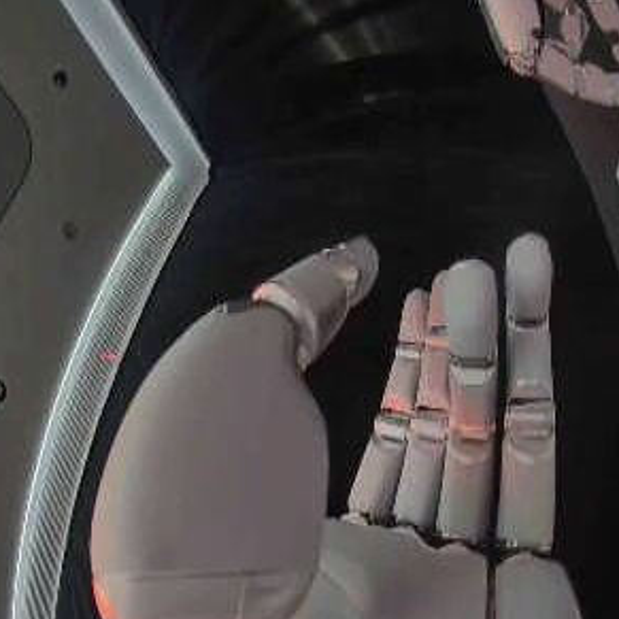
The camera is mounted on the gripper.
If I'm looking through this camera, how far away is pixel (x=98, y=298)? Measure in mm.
1178 millimeters
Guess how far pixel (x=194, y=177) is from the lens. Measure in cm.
150.3 centimeters
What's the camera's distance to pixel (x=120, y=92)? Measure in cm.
121.2 centimeters
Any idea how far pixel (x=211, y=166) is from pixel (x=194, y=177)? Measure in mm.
109 millimeters
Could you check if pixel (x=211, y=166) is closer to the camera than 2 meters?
Yes
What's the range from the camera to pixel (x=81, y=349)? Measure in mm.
1076 millimeters
